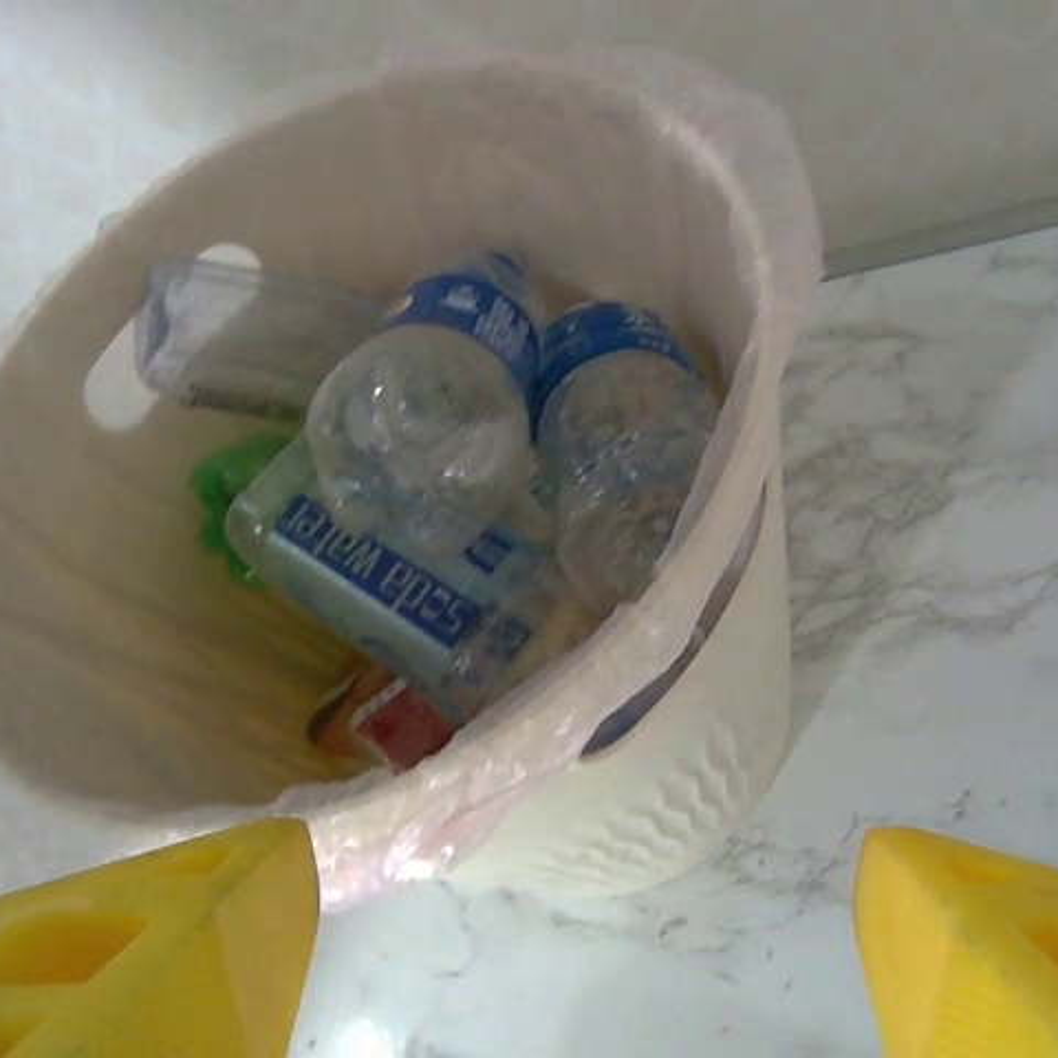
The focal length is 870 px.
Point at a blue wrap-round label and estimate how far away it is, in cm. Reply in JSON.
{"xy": [461, 303], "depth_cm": 27.6}
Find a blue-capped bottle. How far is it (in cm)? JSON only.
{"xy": [417, 424], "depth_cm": 23.9}
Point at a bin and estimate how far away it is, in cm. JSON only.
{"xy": [109, 704], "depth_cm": 28.6}
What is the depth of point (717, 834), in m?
0.403
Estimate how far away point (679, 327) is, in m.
0.336
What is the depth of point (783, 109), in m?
0.514
